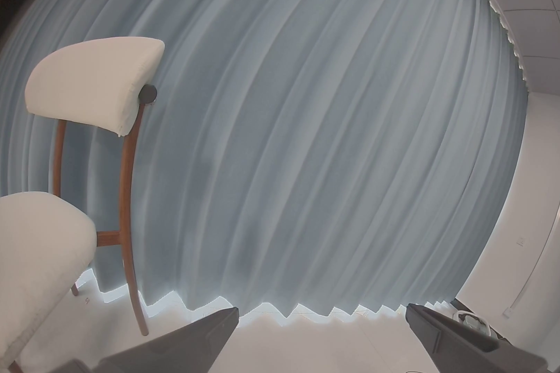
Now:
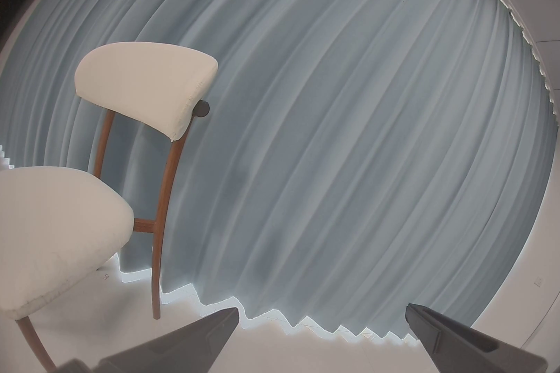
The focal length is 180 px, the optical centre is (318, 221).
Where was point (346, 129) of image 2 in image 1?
[313, 102]
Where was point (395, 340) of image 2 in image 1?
[388, 313]
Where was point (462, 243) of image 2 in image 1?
[443, 210]
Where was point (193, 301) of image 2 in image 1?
[180, 309]
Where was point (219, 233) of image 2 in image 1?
[191, 232]
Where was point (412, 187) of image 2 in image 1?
[389, 158]
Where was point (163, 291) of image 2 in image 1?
[146, 304]
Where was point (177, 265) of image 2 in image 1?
[156, 273]
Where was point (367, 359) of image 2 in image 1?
[366, 336]
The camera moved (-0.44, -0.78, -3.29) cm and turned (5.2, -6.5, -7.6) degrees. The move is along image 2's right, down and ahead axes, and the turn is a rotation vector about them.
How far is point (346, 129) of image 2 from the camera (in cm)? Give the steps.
In image 1: (313, 102)
Lens distortion: too large to triangulate
Depth ≈ 51.8 cm
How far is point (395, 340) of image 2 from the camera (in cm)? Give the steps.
In image 1: (388, 313)
Lens distortion: too large to triangulate
Depth ≈ 101.0 cm
